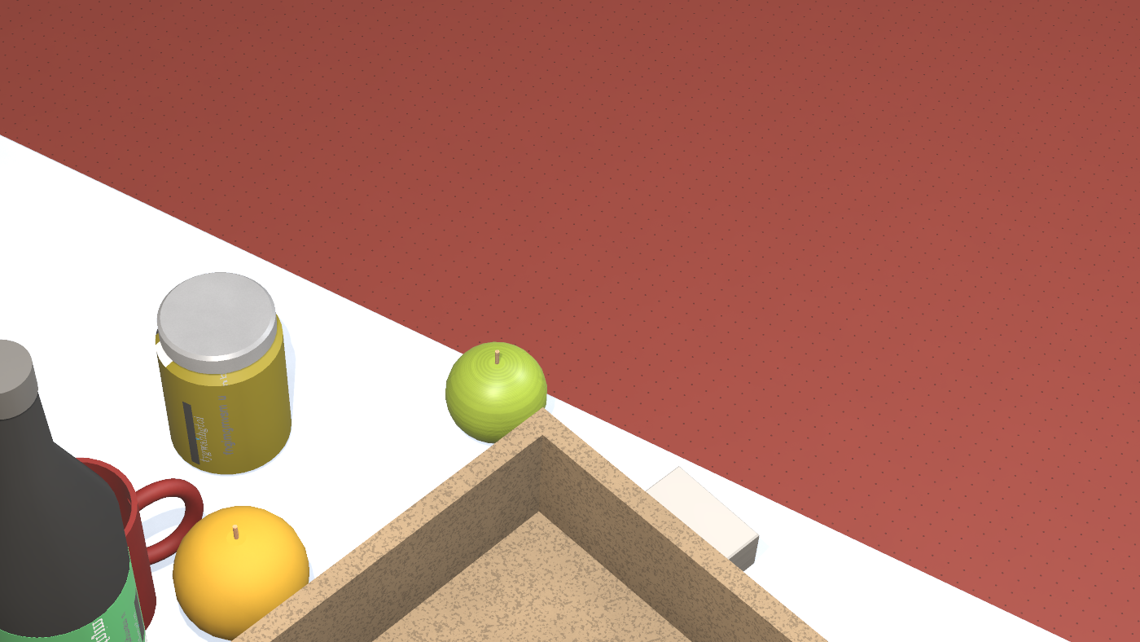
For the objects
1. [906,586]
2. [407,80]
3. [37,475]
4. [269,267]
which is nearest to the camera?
[37,475]

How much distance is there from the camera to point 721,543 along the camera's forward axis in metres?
1.169

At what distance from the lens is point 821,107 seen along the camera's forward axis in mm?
2320

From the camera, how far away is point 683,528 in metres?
1.120

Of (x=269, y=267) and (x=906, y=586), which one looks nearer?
(x=906, y=586)

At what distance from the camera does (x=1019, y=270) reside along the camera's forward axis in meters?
2.173

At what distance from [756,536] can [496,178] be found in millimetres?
1103

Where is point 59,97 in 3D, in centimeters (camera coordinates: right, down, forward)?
(-55.4, -24.2, 228.1)

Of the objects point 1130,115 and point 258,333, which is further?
point 1130,115

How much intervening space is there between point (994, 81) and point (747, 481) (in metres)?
0.644

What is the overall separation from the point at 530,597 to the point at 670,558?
9.4 centimetres

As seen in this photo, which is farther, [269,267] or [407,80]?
[407,80]

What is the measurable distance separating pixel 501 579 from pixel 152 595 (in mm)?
192

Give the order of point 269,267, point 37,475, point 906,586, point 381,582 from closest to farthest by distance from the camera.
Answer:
1. point 37,475
2. point 381,582
3. point 906,586
4. point 269,267

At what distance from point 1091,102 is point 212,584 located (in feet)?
4.944

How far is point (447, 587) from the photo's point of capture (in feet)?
3.855

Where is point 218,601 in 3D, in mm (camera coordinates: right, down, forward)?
(-184, 147, 1105)

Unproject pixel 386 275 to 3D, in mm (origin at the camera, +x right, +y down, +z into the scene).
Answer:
(-186, -46, 2132)

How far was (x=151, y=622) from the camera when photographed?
1.156 meters

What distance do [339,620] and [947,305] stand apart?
1.161 metres

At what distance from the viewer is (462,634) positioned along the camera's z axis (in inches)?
45.49

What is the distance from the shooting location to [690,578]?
3.676 feet

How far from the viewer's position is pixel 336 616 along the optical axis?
1.101 metres
